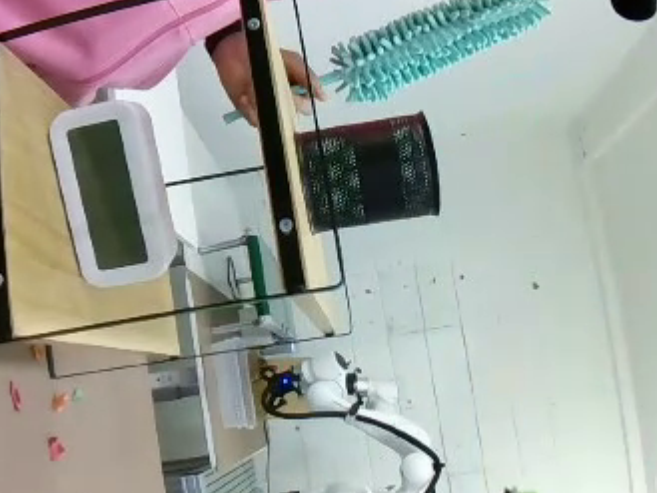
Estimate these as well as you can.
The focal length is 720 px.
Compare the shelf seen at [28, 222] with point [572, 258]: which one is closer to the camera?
the shelf seen at [28, 222]

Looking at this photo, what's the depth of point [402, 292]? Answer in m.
4.541 meters

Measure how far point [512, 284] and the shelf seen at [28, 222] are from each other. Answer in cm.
425.0 centimeters

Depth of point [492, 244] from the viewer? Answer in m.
4.552 meters

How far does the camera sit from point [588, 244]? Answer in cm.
447.3 centimeters

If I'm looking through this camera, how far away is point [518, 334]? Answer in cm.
439.0 centimeters

